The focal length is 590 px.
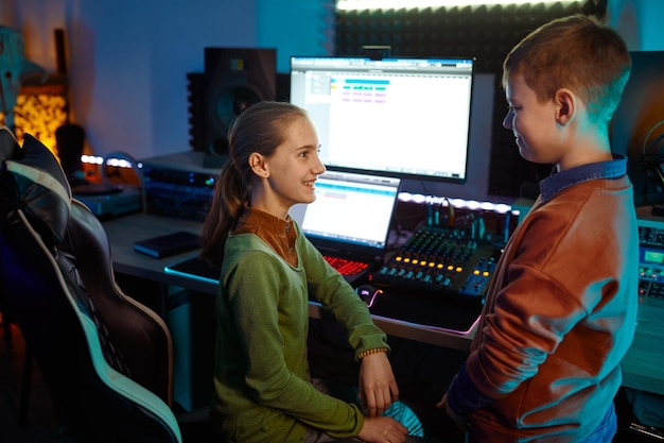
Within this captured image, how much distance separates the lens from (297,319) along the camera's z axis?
1.21 metres

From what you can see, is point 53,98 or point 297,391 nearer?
point 297,391

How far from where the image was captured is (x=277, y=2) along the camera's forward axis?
2.28 metres

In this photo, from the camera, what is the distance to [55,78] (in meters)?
3.53

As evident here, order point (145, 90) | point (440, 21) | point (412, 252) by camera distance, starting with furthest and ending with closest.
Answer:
1. point (145, 90)
2. point (440, 21)
3. point (412, 252)

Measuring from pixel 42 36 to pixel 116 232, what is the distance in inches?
90.6

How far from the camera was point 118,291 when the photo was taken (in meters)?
1.14

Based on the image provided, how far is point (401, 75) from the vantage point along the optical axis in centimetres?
169

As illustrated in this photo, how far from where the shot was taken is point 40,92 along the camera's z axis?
3.44 meters

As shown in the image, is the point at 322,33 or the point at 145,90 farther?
the point at 145,90

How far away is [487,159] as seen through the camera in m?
1.94

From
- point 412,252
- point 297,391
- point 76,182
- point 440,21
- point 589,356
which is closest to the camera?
point 589,356

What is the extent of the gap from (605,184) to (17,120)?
3.68 m

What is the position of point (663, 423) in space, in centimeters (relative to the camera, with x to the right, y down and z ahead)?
(70, 42, 123)

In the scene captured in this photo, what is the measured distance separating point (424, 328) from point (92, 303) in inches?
27.0

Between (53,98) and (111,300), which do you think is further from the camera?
(53,98)

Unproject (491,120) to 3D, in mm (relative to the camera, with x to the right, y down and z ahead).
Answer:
(518, -327, 1900)

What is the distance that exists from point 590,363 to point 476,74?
1.21 meters

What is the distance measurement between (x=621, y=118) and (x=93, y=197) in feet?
5.82

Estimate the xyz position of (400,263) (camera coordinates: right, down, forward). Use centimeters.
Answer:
(18, 11, 152)

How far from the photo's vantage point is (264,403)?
1.13m

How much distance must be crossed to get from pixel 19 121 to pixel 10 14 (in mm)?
750

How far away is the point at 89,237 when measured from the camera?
1130 millimetres
